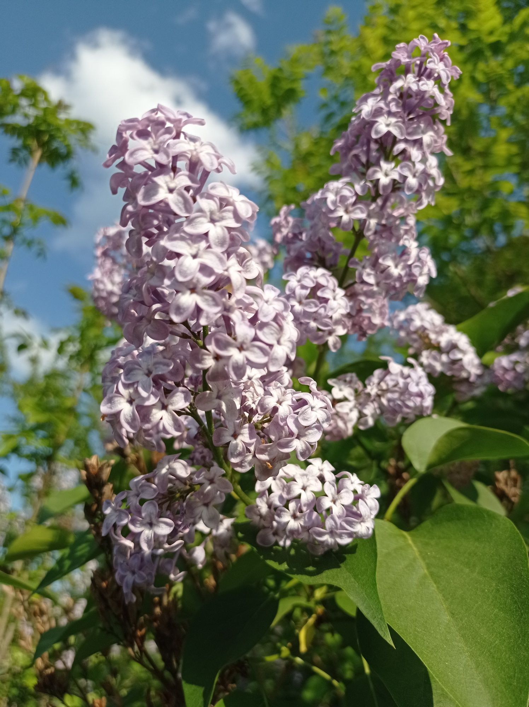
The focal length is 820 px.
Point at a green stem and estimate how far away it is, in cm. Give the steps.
Position in the image: (220, 459)
Opposite edges: (190, 409), (248, 504)
Apparent size = √((248 − 190)² + (504 − 409)²) = 111 px
Physical size ≈ 4.3 cm
Distance from the camera = focal length × physical size ÷ apparent size = 820 × 4.3 ÷ 111 = 31.8 cm
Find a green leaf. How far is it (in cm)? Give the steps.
Position in the image: (330, 570)
Opposite edges: (235, 526), (377, 591)
Apparent size = √((377 − 235)² + (591 − 526)²) = 156 px
Physical size ≈ 5.9 cm
Distance from the camera = focal length × physical size ÷ apparent size = 820 × 5.9 ÷ 156 = 31.0 cm
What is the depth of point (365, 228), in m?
0.41
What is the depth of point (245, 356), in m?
0.28
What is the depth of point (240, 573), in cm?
38.7
